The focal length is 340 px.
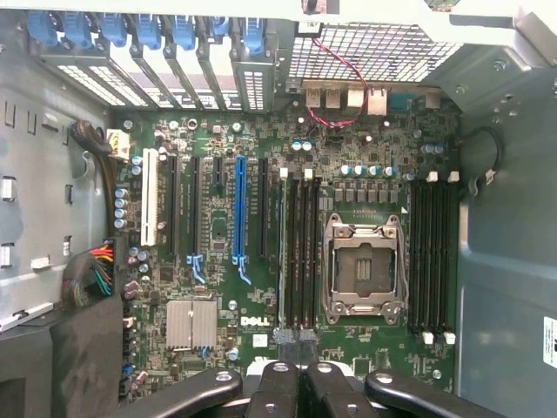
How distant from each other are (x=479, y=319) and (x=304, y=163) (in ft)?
0.67

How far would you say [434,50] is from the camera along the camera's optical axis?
229 millimetres

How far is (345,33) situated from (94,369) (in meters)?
0.29

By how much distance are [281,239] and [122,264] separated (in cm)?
14.2

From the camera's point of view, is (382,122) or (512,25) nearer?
(512,25)

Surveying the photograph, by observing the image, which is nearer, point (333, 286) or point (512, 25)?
point (512, 25)

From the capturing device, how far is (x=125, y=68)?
0.23m

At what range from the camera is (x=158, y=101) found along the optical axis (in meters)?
0.29

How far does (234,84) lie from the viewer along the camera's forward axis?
249 millimetres

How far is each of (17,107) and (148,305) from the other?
0.622 feet

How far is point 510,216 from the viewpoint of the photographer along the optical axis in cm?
26.0

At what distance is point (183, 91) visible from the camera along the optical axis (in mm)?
267

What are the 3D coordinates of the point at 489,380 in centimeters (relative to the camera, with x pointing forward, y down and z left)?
(27.7, 13.7, -17.3)

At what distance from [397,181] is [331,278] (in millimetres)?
110

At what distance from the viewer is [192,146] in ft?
1.04

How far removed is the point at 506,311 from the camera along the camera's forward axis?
0.26 meters

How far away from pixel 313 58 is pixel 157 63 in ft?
0.36

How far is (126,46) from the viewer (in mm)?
207

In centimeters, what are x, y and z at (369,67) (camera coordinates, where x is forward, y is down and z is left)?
(26.0, -11.1, -7.0)

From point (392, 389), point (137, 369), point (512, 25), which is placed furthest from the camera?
point (137, 369)

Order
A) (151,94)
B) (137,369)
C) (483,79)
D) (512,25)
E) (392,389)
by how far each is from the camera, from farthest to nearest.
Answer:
1. (137,369)
2. (151,94)
3. (483,79)
4. (512,25)
5. (392,389)

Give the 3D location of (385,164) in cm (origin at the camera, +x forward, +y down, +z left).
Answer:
(32.3, -4.6, -10.1)
